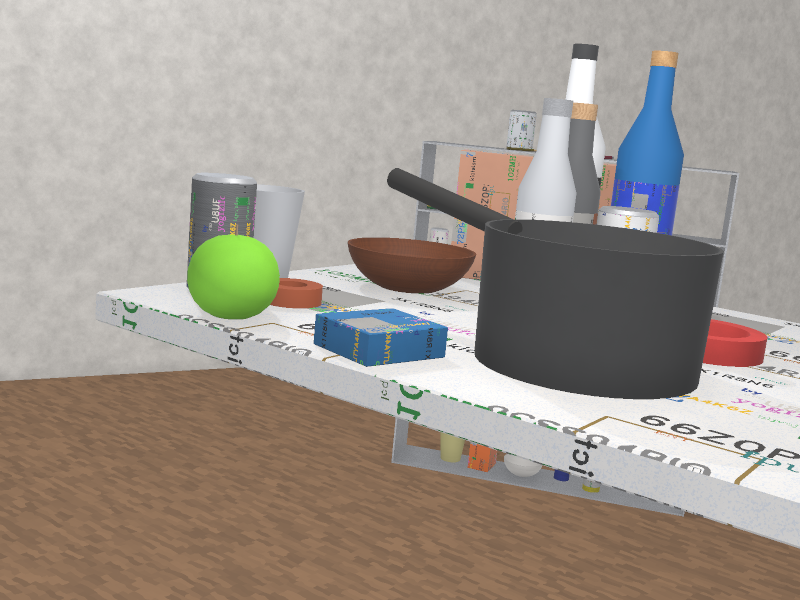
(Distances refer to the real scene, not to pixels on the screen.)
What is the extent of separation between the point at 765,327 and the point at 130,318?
70.6cm

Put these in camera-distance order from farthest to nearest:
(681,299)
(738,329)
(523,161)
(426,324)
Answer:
1. (523,161)
2. (738,329)
3. (426,324)
4. (681,299)

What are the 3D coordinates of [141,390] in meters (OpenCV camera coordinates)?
(-0.895, 0.313, 3.262)

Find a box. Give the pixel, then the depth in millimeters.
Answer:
[380, 336], 756 millimeters

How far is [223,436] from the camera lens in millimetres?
2893

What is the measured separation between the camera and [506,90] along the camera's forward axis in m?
4.01

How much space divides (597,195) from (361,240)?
29.4 centimetres

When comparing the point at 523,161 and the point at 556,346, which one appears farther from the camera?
the point at 523,161

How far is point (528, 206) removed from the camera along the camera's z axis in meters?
0.96

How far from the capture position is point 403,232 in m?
3.91

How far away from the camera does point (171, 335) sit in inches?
34.51

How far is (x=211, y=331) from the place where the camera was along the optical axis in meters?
0.84

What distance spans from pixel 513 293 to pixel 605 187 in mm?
479

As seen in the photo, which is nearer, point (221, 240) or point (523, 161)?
point (221, 240)

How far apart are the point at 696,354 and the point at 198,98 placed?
2868mm

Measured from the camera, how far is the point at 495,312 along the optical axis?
77.5 centimetres

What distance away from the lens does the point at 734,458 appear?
61.8 centimetres

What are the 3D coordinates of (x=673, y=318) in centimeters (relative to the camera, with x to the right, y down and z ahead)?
(21.2, 1.4, 73.0)
